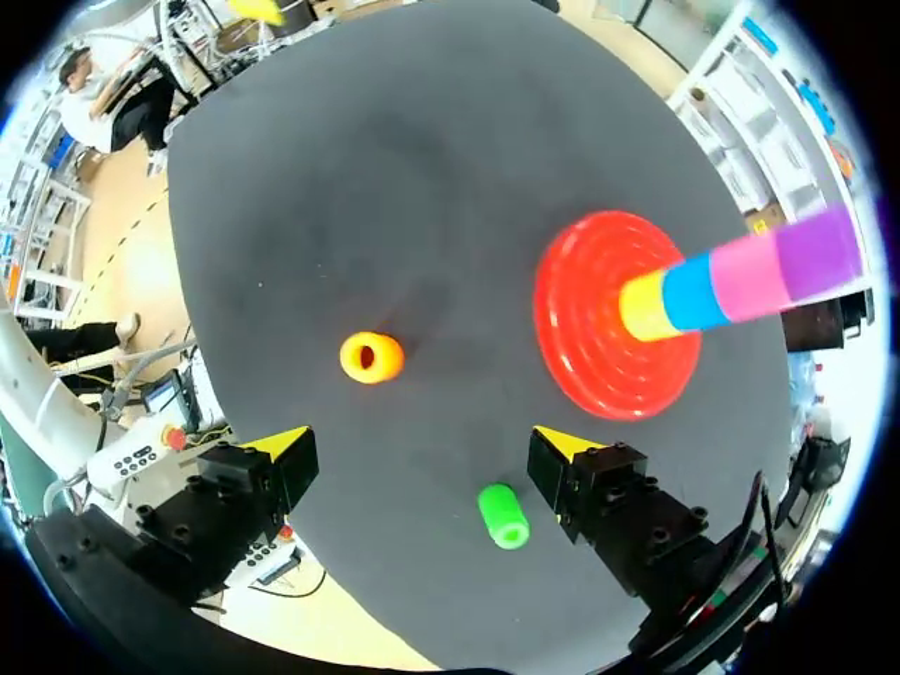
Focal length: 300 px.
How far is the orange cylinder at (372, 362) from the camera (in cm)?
15.9
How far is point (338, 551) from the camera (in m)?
0.195
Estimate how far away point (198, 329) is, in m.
0.215
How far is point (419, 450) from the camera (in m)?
0.202
